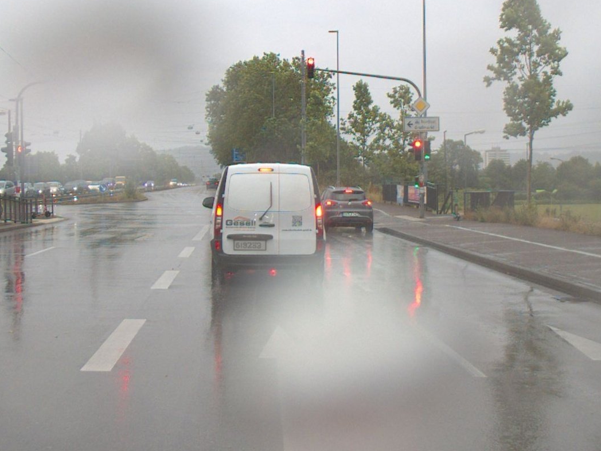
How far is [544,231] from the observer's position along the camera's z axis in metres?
24.9

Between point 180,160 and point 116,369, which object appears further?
point 180,160

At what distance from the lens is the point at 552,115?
32204 millimetres

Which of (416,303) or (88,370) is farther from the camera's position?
(416,303)

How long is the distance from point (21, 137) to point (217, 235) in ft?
89.7

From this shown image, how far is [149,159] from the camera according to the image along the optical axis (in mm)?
13655

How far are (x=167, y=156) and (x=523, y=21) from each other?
22496mm

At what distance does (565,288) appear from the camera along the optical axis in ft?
45.5

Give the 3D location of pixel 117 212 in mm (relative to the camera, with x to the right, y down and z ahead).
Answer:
(-12750, -881, 64330)

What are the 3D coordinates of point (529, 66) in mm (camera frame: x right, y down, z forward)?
(8295, -5495, 33373)

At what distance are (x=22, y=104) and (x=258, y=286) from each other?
24.6 metres

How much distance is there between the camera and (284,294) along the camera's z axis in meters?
13.7

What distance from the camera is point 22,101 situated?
3534 cm

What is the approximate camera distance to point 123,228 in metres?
64.3

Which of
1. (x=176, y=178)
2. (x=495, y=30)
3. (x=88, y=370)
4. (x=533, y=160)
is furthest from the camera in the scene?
(x=495, y=30)

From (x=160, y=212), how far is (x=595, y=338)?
21.6 feet

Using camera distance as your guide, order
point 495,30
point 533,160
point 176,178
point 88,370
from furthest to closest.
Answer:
point 495,30 → point 533,160 → point 176,178 → point 88,370

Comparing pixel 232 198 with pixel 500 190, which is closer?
pixel 232 198

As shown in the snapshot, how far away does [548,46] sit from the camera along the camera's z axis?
32.8 meters

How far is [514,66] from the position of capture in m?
33.1

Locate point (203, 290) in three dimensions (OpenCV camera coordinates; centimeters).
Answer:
(-140, 90, 1344)

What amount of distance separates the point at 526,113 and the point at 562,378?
27672 mm

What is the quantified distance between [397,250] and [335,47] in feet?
28.6
